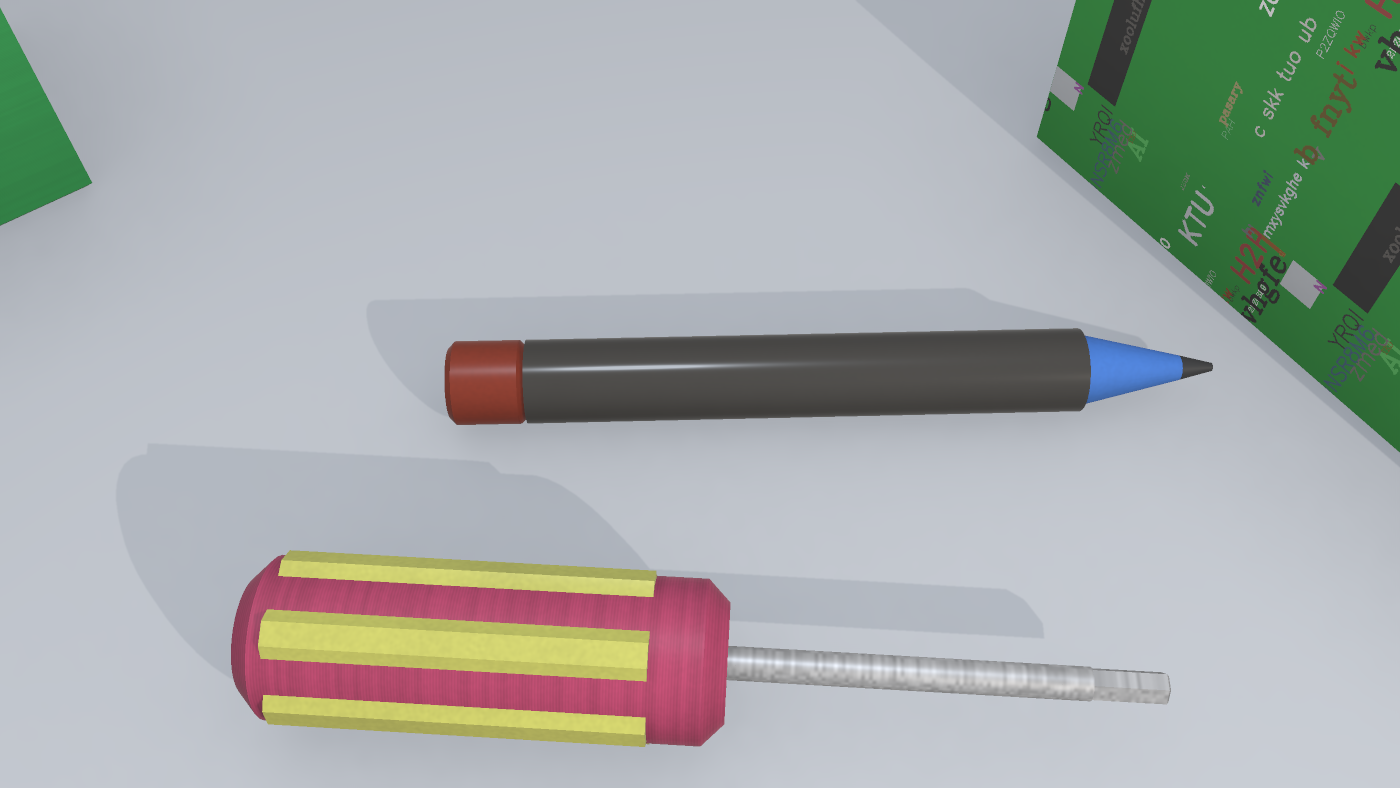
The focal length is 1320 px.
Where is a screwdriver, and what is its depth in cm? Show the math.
Pixel: (553, 653)
Edges: (232, 635), (1170, 688)
Size in the image = sqrt((1170 - 232)**2 + (688 - 635)**2) = 939 px
Physical size ~ 12.1 cm
Distance = focal length * physical size / size in the image = 1320 * 12.1 / 939 = 17.0 cm
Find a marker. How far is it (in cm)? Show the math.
Pixel: (796, 375)
Edges: (444, 383), (1212, 366)
Size in the image = sqrt((1212 - 444)**2 + (383 - 366)**2) = 768 px
Physical size ~ 12.1 cm
Distance = focal length * physical size / size in the image = 1320 * 12.1 / 768 = 20.8 cm
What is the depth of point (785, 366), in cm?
20.4
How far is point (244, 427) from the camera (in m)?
0.212
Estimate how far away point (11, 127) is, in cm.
22.5
